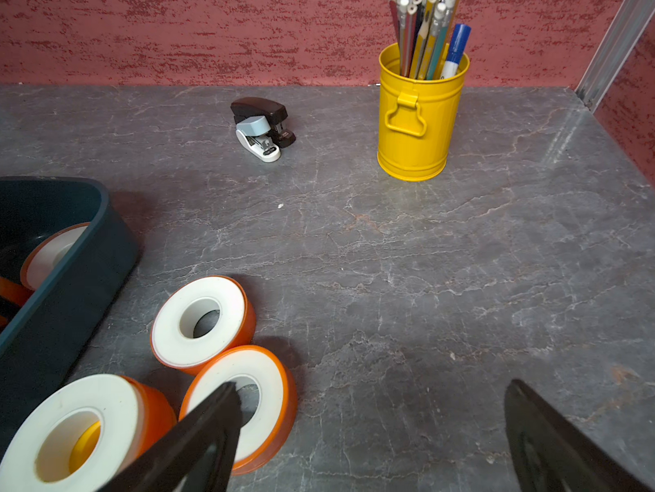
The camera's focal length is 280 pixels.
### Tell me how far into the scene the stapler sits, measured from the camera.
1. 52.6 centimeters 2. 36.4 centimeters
2.

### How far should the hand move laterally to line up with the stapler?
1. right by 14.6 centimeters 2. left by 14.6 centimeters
2.

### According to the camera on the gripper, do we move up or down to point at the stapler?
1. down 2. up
2.

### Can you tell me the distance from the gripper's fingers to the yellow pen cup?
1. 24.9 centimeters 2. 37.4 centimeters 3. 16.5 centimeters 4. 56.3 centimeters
1.

